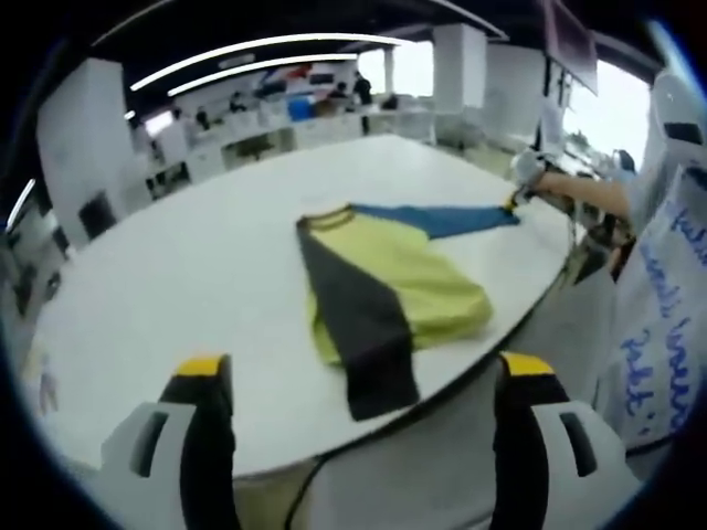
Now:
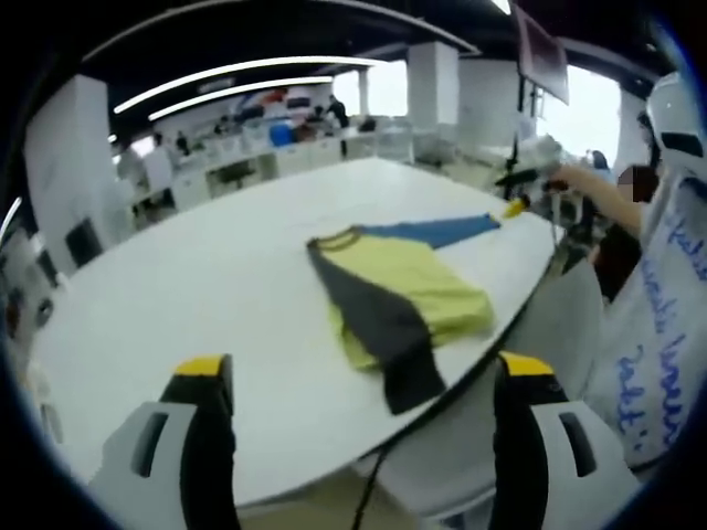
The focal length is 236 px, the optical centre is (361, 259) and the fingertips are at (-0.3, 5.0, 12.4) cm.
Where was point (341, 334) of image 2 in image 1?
[314, 324]
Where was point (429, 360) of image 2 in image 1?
[406, 364]
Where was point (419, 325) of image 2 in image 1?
[399, 322]
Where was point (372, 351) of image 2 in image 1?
[340, 348]
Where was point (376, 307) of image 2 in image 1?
[356, 297]
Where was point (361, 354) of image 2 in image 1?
[331, 349]
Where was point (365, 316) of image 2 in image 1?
[341, 306]
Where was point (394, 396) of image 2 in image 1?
[357, 401]
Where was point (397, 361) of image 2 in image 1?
[365, 363]
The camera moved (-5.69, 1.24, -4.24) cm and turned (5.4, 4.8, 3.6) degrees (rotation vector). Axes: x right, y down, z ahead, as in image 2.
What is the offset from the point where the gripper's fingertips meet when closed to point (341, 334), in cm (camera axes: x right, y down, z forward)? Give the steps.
Match in image 1: (314, 324)
Lens distortion: small
Corrected for the turn = (314, 324) rotated by (-5.4, -4.8, -3.6) degrees = (296, 354)
Disparity in x = 296 - 341 = -45 px
Pixels from centre = 296 - 361 = -65 px
Depth = (focal length * move right - pixels from centre * move ahead) / disparity = (236 * (-5.69) - (-65) * (-4.24)) / (-45) = (-1342.84 - 275.6) / (-45) = -1618.44 / (-45) = 36.0 cm
Right of the camera: about -3.1 cm
Down from the camera: about 11.8 cm
From the fingertips = (right, down, depth) - fingertips = (-3.1, 11.8, 36.0) - (-0.3, 5.0, 12.4) = (-2.8, 6.8, 23.6) cm
Is that point where the fingertips would close? no
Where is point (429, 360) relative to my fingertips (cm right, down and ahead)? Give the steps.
Match in image 1: (406, 364)
Lens distortion: too large to triangulate
Depth: about 31.6 cm
Right of the camera: about 10.0 cm
Down from the camera: about 15.0 cm
From the fingertips = (right, down, depth) - fingertips = (10.0, 15.0, 31.6) - (-0.3, 5.0, 12.4) = (10.3, 10.0, 19.2) cm
Is that point where the fingertips would close? no
